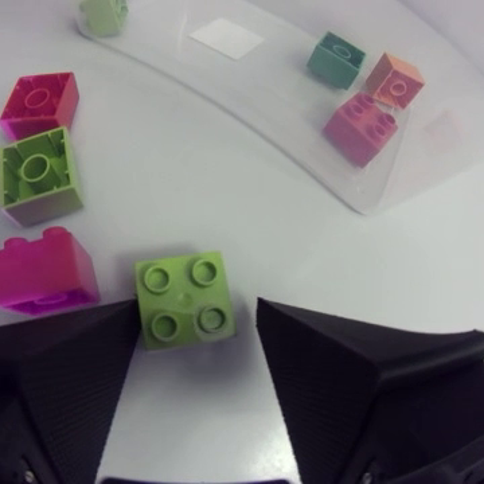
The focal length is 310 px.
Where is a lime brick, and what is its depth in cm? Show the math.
Pixel: (184, 299)
Edges: (139, 306), (229, 294)
Size in pixels = √((229 - 139)² + (306 - 294)²) = 91 px
True size ≈ 3.1 cm
Distance = focal length × true size / size in pixels = 310 × 3.1 / 91 = 10.6 cm
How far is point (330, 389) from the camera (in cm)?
6.1
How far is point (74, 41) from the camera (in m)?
0.17
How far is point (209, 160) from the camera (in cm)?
14.4
